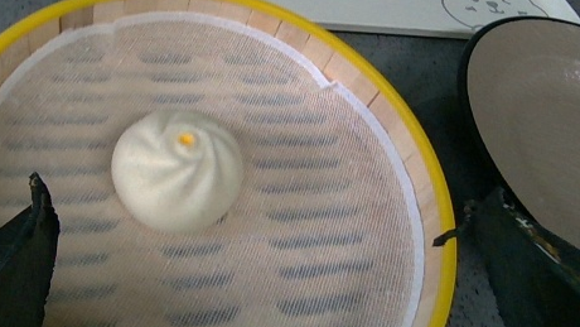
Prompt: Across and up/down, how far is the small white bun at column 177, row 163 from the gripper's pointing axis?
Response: left by 2.5 centimetres, then down by 5.0 centimetres

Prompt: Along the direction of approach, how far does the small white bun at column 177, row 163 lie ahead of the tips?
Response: roughly 8.7 centimetres

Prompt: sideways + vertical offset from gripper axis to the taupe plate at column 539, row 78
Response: right by 21.5 centimetres, then down by 8.5 centimetres

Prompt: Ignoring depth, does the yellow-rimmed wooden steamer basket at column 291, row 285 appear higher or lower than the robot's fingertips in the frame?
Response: lower

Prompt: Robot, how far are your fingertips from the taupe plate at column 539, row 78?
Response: roughly 32.9 centimetres

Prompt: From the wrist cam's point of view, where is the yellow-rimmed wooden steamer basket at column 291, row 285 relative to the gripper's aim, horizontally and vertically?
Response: right by 2.3 centimetres, then down by 10.3 centimetres

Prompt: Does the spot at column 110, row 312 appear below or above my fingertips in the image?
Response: below

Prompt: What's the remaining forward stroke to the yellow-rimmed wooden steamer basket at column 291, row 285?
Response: roughly 7.2 centimetres

